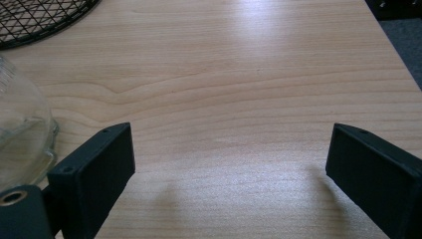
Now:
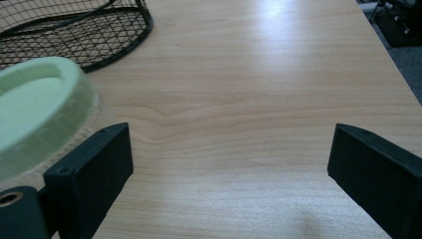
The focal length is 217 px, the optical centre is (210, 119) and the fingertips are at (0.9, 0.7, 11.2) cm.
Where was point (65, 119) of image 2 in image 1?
out of view
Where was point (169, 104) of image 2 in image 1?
[121, 78]
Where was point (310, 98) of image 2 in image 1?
[284, 65]
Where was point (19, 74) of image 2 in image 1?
out of view
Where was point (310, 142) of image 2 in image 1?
[284, 116]
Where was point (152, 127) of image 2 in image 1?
[100, 107]
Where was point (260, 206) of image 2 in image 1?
[225, 195]
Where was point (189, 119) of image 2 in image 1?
[144, 96]
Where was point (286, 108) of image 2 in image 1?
[257, 77]
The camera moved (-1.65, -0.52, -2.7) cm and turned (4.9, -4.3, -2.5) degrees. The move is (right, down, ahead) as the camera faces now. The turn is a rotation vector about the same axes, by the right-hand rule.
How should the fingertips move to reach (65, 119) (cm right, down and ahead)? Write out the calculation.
Match in image 1: out of view, so can't triangulate
Depth by eye ≈ 10.4 cm
Right of the camera = (x - centre x) * depth / focal length = (65 - 210) * 10.4 / 217 = -6.9 cm
Down from the camera = (y - centre y) * depth / focal length = (119 - 119) * 10.4 / 217 = 0.0 cm
From the fingertips = (right, down, depth) - fingertips = (-6.9, 0.0, 10.4) - (0.9, 0.7, 11.2) = (-7.8, -0.7, -0.8) cm
Is that point where the fingertips would close? no
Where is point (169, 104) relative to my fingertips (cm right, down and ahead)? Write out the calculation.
Match in image 1: (121, 78)
Lens distortion: small
Corrected for the turn = (121, 78) rotated by (-4.9, 4.3, 2.5) degrees = (142, 94)
Parallax in x = 142 - 169 = -27 px
Pixels from centre = 142 - 210 = -68 px
Depth = (focal length * move right - pixels from centre * move ahead) / parallax = (217 * (-1.65) - (-68) * (-2.7)) / (-27) = (-358.05 - 183.6) / (-27) = -541.65 / (-27) = 20.1 cm
Right of the camera = (x - centre x) * depth / focal length = (169 - 210) * 20.1 / 217 = -3.8 cm
Down from the camera = (y - centre y) * depth / focal length = (104 - 119) * 20.1 / 217 = -1.4 cm
From the fingertips = (right, down, depth) - fingertips = (-3.8, -1.4, 20.1) - (0.9, 0.7, 11.2) = (-4.7, -2.1, 8.9) cm
Is that point where the fingertips would close? no
